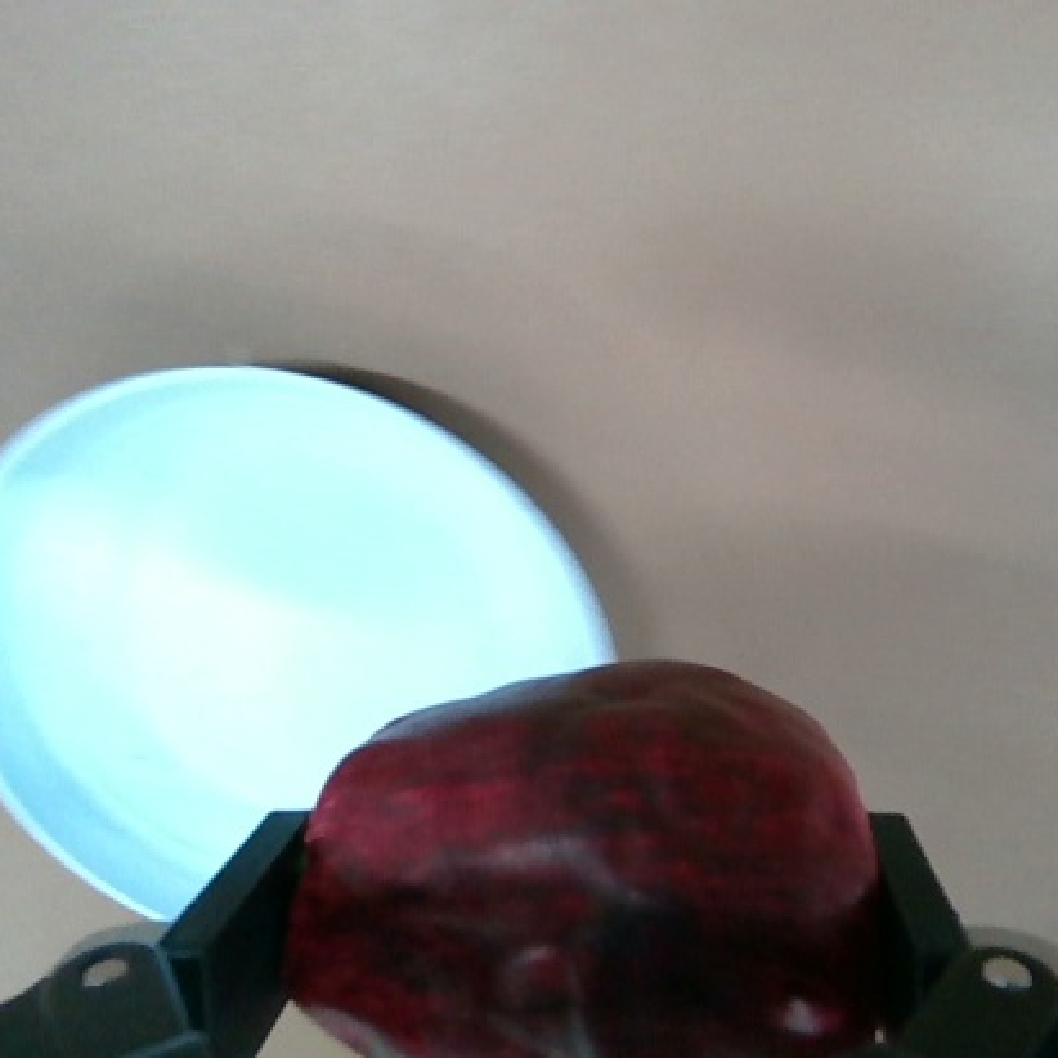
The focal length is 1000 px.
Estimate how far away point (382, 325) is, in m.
0.277
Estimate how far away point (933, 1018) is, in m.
0.101
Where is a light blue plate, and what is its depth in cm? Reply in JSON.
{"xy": [214, 570], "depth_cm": 30.0}
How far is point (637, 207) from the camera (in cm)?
26.5
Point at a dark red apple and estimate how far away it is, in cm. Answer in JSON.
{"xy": [585, 891], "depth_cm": 11.8}
